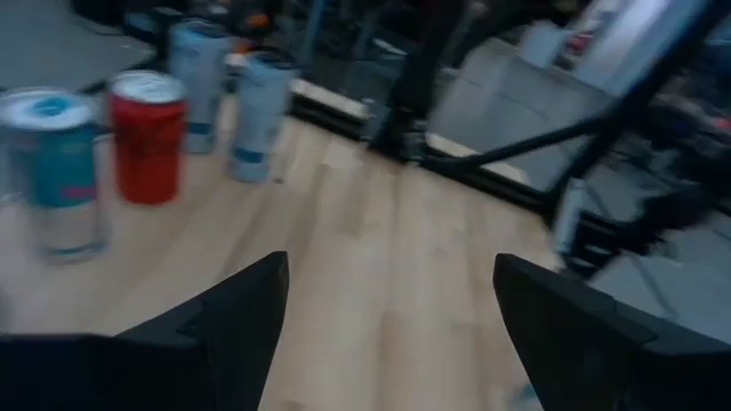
Question: If this photo were printed and then turned round through a half circle, which side would the blue-topped can at x=47, y=114 be on, right or left?
Answer: right

Question: Which way, right or left, would I slide the gripper in a photo edit to move it toward the blue-topped can at x=47, y=114?
Answer: left

Question: Which side edge of the frame is the red can at x=145, y=91 farthest from: right or left?
Answer: right

Question: Would the red can at x=145, y=91 be on the right or left hand side of a person looking over the camera's shoulder?
Answer: left

